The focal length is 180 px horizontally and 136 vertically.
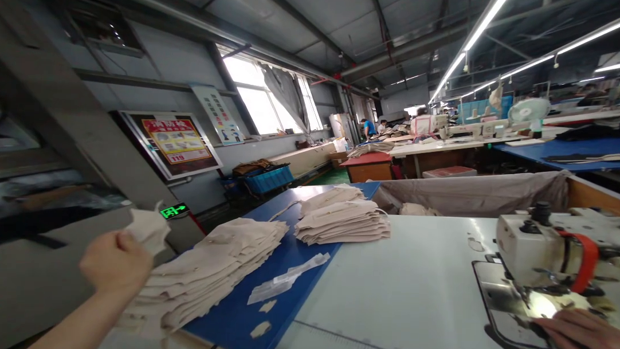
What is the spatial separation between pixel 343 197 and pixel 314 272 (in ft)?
1.298

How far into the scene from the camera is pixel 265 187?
2.701 meters

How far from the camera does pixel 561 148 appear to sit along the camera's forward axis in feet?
3.012

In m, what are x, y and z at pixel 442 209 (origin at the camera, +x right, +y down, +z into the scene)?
(0.827, 0.294, 1.006)

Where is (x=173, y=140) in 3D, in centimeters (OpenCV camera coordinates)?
(-163.9, -55.8, 272.1)

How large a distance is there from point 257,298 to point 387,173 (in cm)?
170.3

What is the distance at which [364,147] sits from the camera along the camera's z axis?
99.05 inches

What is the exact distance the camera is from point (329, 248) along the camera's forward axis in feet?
1.807

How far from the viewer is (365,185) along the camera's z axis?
42.46 inches

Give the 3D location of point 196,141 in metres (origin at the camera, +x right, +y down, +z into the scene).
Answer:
(-1.492, -0.601, 2.928)

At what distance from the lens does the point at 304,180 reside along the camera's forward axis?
156.66 inches

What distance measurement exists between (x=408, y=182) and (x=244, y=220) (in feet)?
2.980

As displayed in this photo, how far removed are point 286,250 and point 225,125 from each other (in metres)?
3.318

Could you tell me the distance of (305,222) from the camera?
591 mm

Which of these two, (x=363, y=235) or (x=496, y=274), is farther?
(x=363, y=235)

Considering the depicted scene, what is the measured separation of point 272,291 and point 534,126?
290.6 cm

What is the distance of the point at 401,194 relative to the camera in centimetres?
110.2

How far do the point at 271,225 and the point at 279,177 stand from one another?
220.7cm

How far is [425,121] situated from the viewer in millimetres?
2566
